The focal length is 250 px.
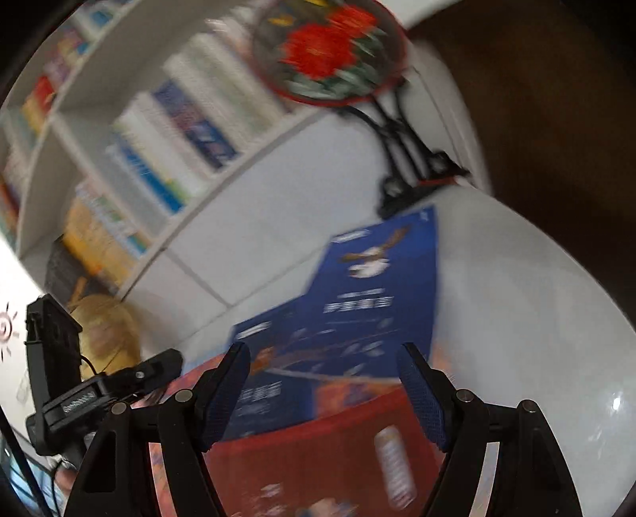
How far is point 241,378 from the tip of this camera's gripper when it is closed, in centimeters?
4.9

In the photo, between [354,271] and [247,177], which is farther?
[247,177]

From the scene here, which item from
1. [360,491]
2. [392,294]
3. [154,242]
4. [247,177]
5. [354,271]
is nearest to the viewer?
[360,491]

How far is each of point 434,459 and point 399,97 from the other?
14.96 inches

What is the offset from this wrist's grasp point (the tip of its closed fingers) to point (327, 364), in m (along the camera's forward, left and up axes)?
(0.074, -0.005, -0.035)

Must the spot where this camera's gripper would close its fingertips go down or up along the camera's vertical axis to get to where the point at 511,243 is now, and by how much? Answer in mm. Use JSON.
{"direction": "up", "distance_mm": 73}

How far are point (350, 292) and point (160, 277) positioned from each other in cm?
36.7

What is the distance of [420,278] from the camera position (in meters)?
0.209

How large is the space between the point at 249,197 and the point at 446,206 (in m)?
0.271

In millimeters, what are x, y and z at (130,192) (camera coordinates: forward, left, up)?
(323, 345, 163)

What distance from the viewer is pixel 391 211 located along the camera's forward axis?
1.051 feet

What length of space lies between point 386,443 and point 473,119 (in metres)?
0.411

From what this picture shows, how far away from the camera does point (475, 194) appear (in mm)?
247

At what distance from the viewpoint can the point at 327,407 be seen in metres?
0.174

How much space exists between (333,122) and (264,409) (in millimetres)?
348

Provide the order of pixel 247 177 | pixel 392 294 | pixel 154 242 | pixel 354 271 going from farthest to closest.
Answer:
1. pixel 154 242
2. pixel 247 177
3. pixel 354 271
4. pixel 392 294

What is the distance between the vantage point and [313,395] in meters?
0.189

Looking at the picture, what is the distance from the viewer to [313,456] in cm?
14.6

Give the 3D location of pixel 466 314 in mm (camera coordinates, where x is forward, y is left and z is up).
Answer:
(170, -116, -26)

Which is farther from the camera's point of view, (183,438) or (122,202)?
(122,202)

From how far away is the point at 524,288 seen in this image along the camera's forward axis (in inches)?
5.76

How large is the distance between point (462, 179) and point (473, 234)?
11.8 cm

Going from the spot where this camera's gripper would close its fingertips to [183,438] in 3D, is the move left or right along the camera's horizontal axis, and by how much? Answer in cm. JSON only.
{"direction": "left", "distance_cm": 4.0}

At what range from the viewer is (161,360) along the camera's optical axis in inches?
5.88

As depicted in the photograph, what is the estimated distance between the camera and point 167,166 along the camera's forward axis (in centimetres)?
32.0

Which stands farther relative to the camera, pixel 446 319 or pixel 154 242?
pixel 154 242

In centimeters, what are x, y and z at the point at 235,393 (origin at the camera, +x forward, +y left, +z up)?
(8.7, 3.4, -4.5)
